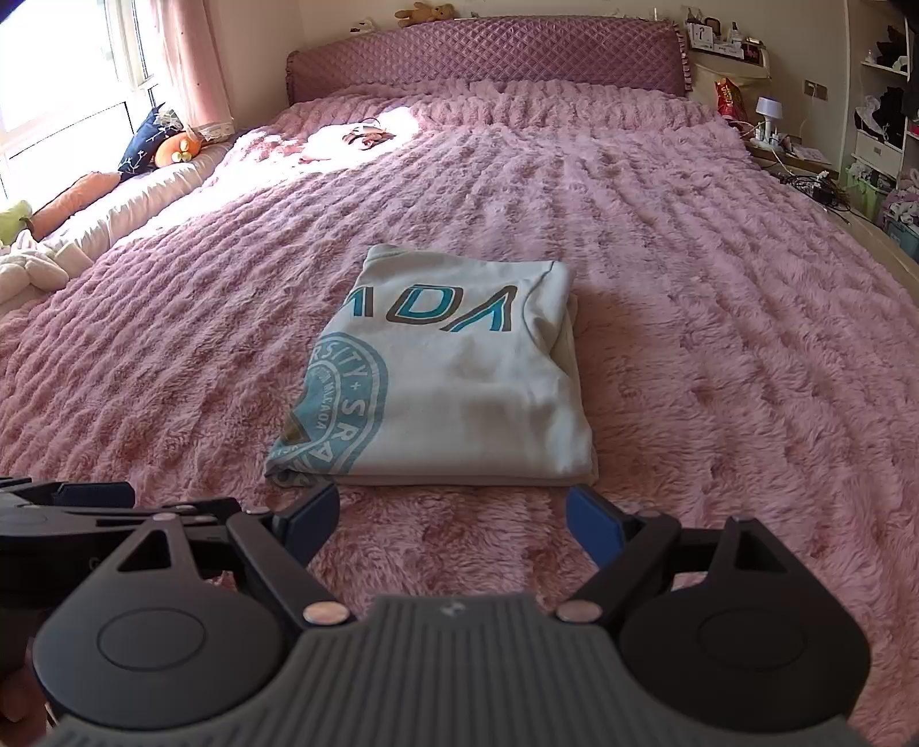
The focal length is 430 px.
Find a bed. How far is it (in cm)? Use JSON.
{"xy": [717, 321], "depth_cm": 37.7}
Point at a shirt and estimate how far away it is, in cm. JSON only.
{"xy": [453, 378], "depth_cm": 32.3}
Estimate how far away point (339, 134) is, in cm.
129.2
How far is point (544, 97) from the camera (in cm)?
139.7
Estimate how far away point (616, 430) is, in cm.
30.9
